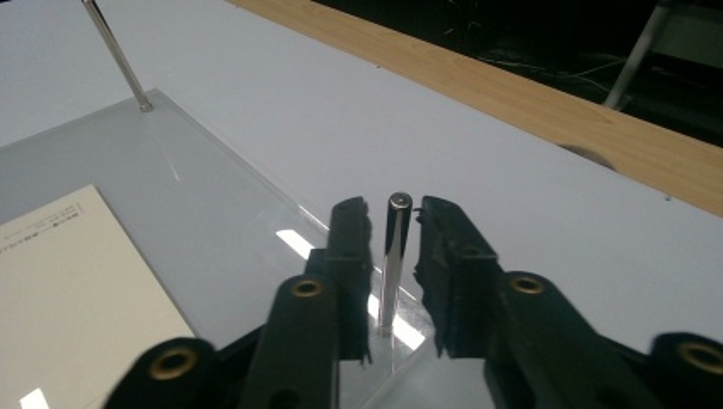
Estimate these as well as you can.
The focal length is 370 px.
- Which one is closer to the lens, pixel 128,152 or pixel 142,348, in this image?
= pixel 142,348
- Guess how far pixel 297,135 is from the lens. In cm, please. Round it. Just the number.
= 22
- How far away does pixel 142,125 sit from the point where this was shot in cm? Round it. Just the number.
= 23
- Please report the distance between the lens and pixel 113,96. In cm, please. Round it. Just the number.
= 26
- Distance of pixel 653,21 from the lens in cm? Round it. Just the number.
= 115
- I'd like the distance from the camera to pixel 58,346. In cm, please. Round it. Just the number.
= 14
